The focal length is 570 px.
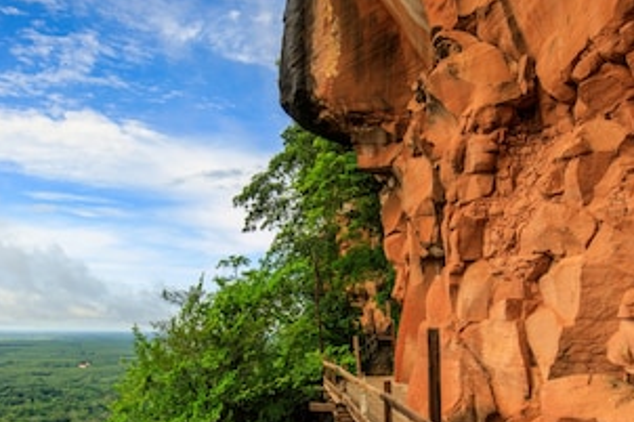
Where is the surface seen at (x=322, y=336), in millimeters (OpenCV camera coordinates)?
(179, 3133, 13859)

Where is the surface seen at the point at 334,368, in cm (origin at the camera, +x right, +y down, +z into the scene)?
(34, 276, 973)

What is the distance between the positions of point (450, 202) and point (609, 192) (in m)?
3.10

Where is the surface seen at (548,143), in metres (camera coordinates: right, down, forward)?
(2.72, -0.77, 6.53)

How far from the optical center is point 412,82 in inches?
453

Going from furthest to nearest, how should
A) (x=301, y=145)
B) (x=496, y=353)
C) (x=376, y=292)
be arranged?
(x=301, y=145) → (x=376, y=292) → (x=496, y=353)

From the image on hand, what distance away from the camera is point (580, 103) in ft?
18.8

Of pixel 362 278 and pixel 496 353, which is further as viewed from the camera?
pixel 362 278

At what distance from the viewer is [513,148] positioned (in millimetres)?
7148

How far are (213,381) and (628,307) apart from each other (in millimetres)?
7898

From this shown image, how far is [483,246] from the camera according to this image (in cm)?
752

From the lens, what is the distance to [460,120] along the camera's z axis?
7.81m

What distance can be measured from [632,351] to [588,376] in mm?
742

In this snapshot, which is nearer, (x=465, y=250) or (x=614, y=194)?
(x=614, y=194)

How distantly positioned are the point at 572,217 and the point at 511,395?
2.13m

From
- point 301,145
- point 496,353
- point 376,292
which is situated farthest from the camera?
point 301,145

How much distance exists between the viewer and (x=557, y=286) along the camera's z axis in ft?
18.9

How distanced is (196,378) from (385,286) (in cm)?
524

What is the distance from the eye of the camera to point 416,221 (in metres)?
9.72

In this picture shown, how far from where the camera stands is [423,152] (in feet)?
31.4

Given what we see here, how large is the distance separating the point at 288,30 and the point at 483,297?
26.5ft

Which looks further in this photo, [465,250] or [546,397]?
[465,250]

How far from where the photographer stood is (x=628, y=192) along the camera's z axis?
4.99 m
